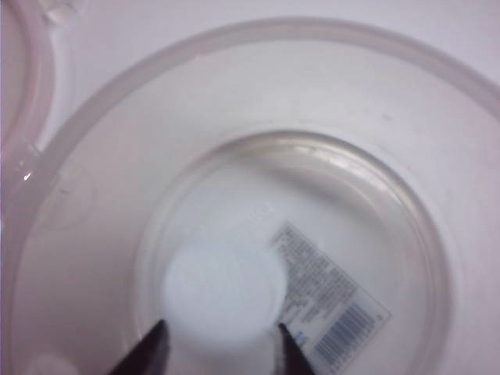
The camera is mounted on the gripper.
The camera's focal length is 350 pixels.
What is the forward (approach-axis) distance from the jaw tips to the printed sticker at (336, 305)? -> approx. 42 mm
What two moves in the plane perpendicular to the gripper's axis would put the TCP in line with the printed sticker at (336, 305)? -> 43 mm to the right, 42 mm down
